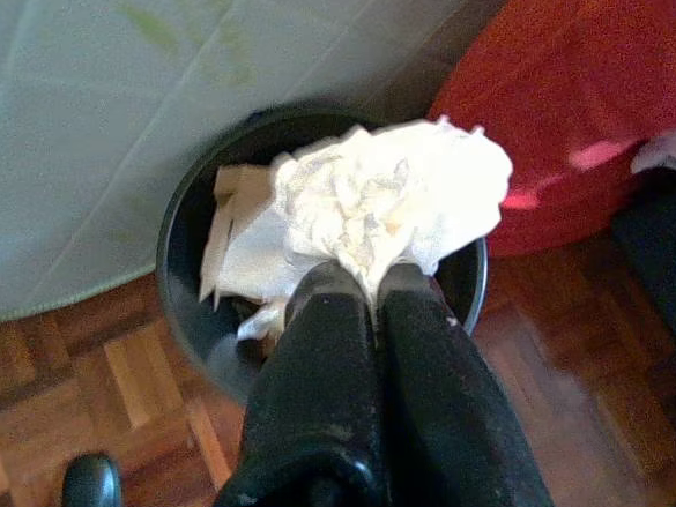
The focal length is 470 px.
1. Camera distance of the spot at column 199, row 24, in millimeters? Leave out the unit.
311
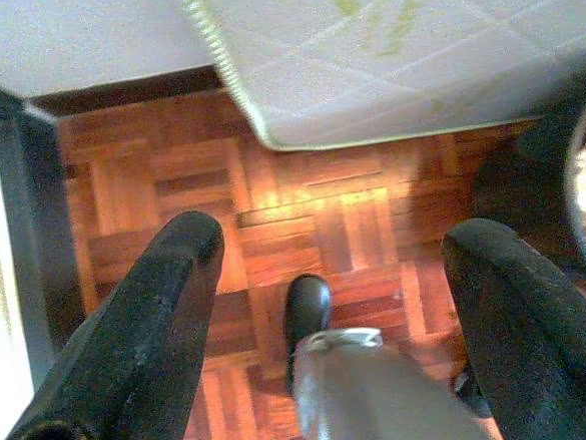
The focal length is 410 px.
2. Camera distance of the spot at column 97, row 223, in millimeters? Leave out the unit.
677
